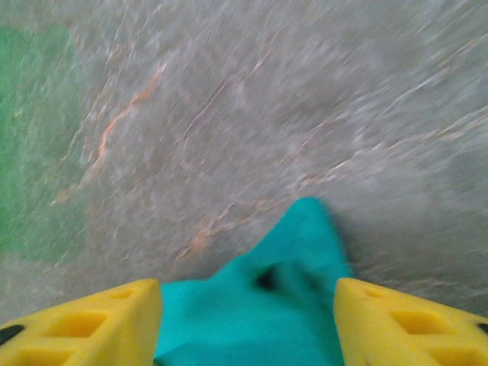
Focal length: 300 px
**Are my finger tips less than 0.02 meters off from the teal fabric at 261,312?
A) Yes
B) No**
B

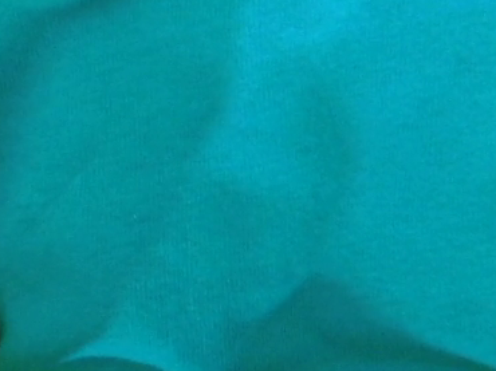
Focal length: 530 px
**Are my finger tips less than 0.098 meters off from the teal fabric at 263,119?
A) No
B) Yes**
B

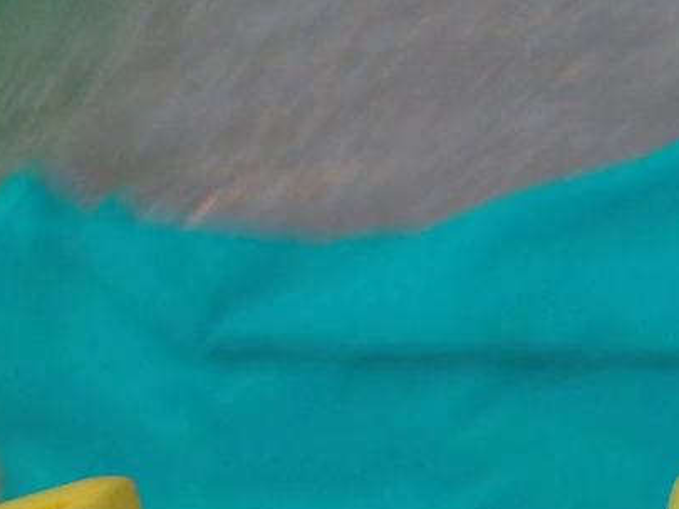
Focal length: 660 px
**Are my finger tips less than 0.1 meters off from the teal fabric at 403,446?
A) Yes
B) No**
B

